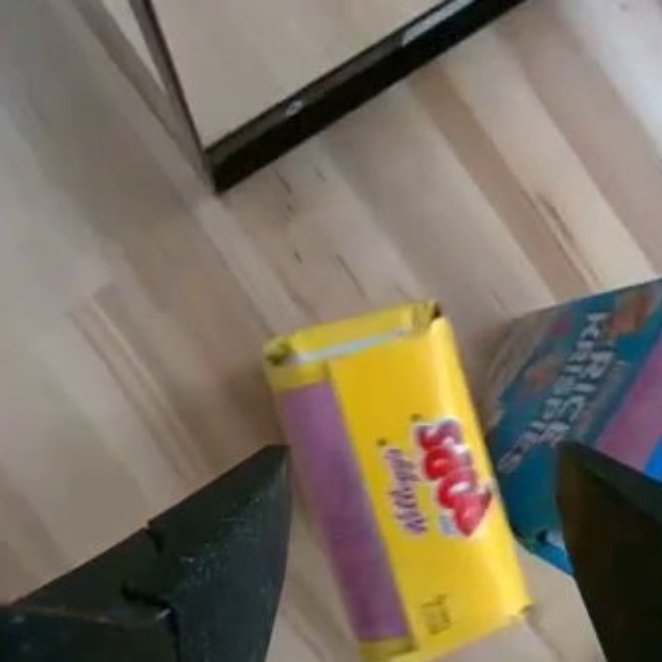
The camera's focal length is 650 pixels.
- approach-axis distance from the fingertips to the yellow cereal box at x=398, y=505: 2.7 cm
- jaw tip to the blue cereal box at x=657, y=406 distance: 6.1 cm
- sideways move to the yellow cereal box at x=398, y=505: 0.4 cm left
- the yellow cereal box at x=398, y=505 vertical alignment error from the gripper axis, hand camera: 2.5 cm down
